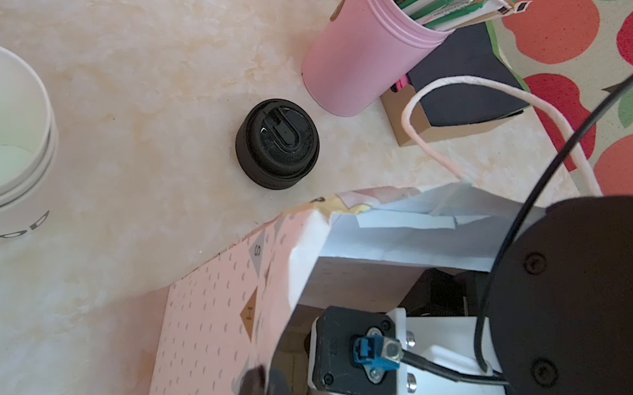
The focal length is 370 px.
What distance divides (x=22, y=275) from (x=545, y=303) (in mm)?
339

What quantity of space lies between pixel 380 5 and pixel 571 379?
33.2 cm

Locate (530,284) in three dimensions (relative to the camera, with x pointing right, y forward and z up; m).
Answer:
(0.062, 0.122, -0.024)

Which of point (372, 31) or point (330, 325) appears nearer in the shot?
point (330, 325)

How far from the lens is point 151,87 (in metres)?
0.368

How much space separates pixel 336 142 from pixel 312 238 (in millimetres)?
376

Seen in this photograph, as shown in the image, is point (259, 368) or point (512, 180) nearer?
point (259, 368)

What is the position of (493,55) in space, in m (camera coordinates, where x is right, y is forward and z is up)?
(0.270, 0.611, 0.210)

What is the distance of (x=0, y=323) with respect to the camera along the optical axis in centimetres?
25.2

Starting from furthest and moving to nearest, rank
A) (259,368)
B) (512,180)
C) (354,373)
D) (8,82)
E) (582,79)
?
(582,79), (512,180), (8,82), (354,373), (259,368)

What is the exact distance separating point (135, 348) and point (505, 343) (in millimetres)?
284

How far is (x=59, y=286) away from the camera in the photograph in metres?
0.278

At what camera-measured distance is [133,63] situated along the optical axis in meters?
0.365

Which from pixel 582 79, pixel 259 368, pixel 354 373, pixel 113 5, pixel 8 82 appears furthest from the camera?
pixel 582 79

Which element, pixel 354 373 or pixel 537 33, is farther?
pixel 537 33

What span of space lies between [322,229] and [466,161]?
529 millimetres

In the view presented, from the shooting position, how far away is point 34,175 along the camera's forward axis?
0.187 meters

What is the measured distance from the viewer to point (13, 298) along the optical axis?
0.260 metres

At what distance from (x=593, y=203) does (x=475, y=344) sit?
0.065 meters

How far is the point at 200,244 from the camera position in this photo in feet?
1.143

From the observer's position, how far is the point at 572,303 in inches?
4.41

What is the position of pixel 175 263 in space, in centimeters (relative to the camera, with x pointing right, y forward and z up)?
(-13.5, 33.2, -5.8)

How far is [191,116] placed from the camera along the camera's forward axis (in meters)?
0.382
